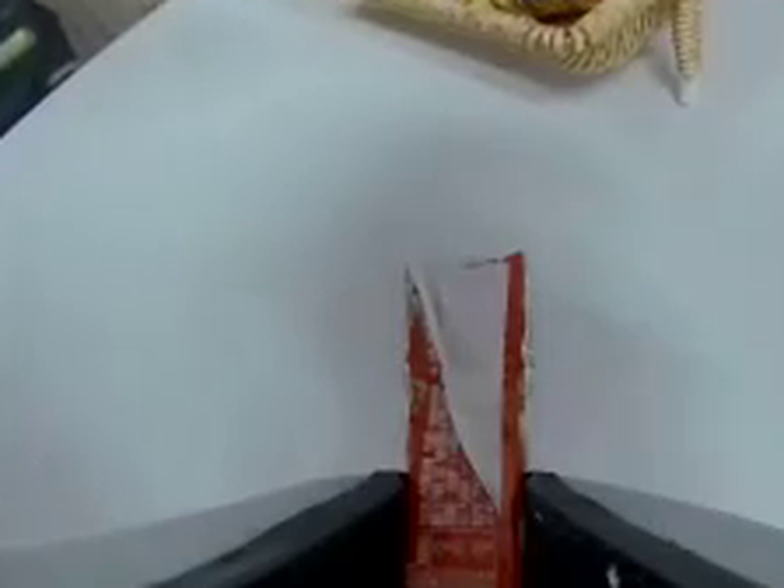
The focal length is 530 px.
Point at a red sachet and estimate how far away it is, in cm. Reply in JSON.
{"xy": [463, 313], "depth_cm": 11.4}
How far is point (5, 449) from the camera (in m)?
0.15
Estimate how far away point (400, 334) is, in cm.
15.3
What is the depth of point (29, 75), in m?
1.34
